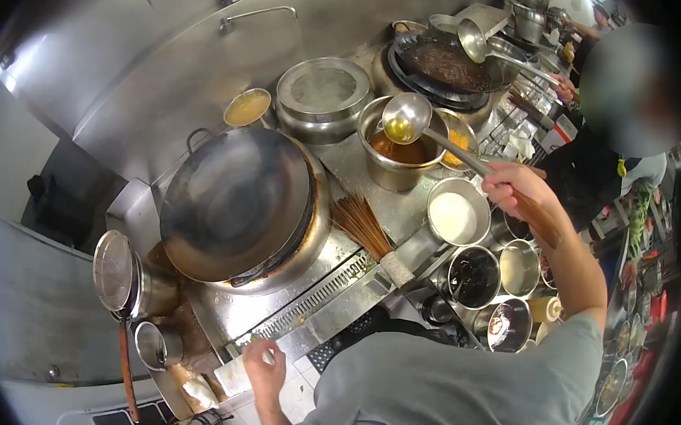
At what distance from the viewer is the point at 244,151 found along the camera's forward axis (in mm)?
637

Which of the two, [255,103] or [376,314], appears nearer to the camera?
[255,103]

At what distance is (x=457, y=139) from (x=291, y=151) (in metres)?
0.544

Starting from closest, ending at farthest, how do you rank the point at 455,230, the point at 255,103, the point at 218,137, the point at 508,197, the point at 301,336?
the point at 508,197 → the point at 301,336 → the point at 218,137 → the point at 455,230 → the point at 255,103

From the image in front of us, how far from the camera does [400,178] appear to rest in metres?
0.656

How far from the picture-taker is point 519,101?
75.1 centimetres

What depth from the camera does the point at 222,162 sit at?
633mm

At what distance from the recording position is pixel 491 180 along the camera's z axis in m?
0.305

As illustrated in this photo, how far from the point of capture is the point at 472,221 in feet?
2.001

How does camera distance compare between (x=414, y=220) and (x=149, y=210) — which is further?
(x=149, y=210)

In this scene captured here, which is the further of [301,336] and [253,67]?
[253,67]

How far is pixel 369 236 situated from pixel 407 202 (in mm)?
170

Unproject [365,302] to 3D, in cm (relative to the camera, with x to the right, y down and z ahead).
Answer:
(6.6, 23.2, 59.3)

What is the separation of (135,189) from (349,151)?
93.2cm

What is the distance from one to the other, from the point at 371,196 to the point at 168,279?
2.287 feet

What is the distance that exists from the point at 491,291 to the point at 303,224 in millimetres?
541

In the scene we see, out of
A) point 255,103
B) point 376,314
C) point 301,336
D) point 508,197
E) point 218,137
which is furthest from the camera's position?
point 376,314

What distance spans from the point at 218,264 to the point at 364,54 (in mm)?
1098

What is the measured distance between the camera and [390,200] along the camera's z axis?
2.298 ft

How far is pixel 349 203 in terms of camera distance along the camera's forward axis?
26.14 inches

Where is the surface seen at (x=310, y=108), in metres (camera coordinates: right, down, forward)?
(-0.094, -0.336, 0.721)

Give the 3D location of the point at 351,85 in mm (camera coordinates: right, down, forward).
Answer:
(43, -433, 738)

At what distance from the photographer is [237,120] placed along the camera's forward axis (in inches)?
31.06
